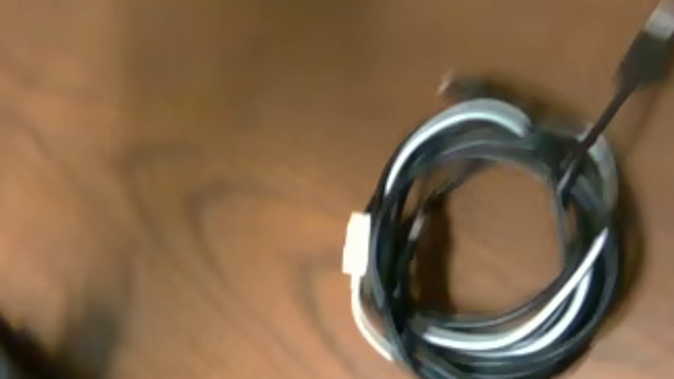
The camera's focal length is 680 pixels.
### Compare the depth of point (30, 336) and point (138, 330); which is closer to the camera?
point (138, 330)

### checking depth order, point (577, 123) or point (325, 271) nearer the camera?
point (577, 123)

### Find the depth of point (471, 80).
~36.0 cm

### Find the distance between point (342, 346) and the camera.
~36.1 cm

